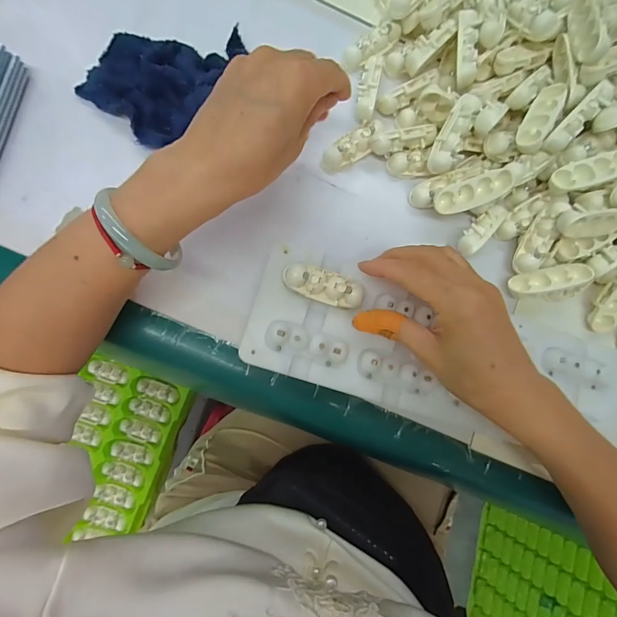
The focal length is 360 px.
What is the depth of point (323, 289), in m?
0.27
